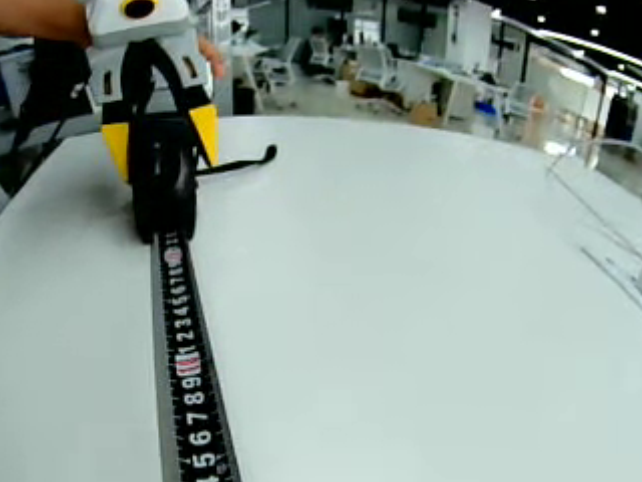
Pixel (478, 87) is at a depth of 443.3 cm.
In camera coordinates, pixel (307, 438) has a depth of 16.1 cm.
From the camera's viewpoint, the farther of pixel (374, 364) and pixel (354, 288) is pixel (354, 288).
Between pixel (392, 25) and pixel (41, 336), the one that lies farther from the camera is pixel (392, 25).
The real-world distance between pixel (392, 25) and pixel (307, 438) is approximately 606.5 cm.
A straight line from pixel (354, 288) to pixel (478, 87) would be 490.5 cm long.
From the look of it, pixel (291, 336) is 21.6 cm from the camera.
The straight-line distance between pixel (291, 336) and pixel (374, 364) is 4.5 cm.
